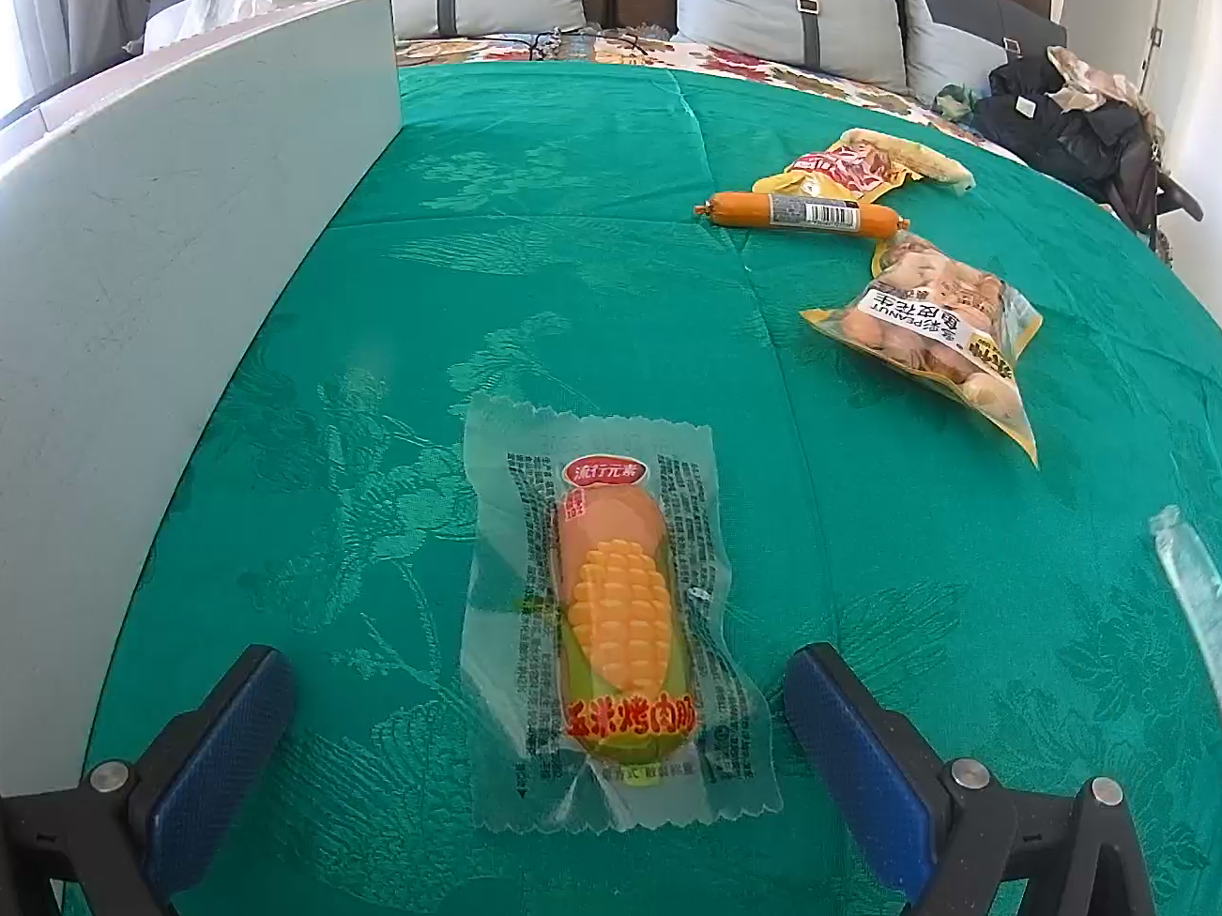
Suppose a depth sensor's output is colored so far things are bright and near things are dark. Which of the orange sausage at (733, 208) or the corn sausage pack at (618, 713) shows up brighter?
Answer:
The orange sausage
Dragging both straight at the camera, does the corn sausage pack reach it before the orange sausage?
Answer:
Yes
